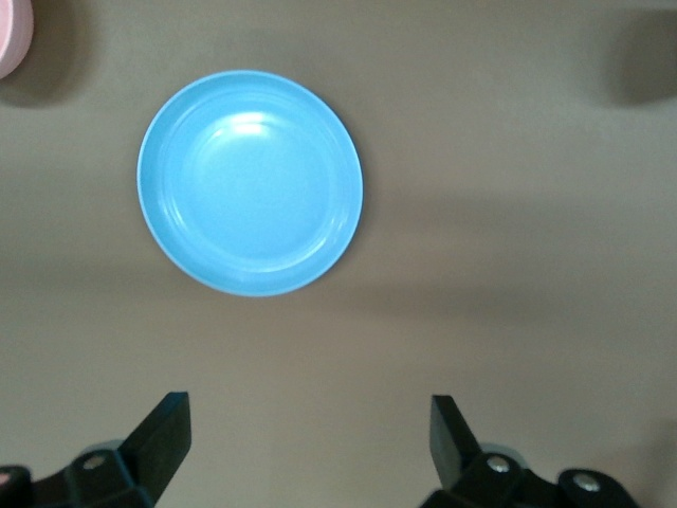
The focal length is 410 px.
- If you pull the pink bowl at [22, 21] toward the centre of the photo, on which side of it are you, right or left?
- right
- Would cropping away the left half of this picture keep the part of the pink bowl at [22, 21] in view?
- no
